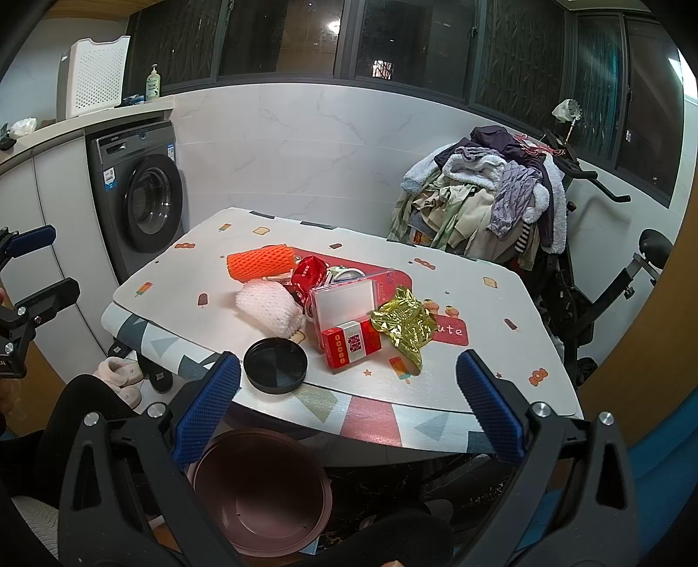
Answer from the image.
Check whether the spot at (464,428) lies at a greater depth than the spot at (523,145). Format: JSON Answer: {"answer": false}
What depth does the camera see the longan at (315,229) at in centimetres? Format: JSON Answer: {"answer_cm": null}
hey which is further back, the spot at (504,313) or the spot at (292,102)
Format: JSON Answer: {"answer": "spot at (292,102)"}
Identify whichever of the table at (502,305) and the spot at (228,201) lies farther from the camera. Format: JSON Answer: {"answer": "spot at (228,201)"}
